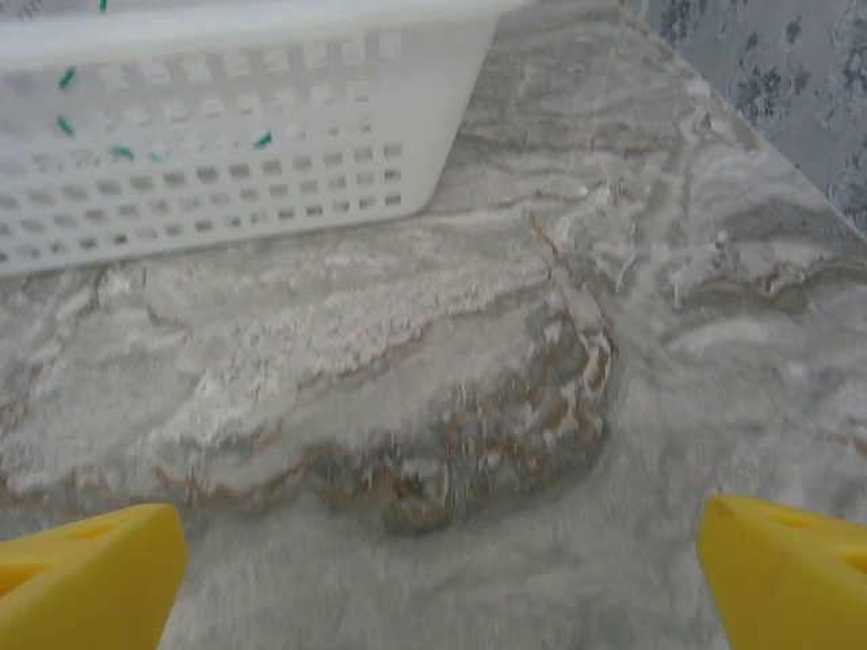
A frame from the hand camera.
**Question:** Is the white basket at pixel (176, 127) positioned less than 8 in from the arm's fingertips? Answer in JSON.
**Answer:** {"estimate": true}

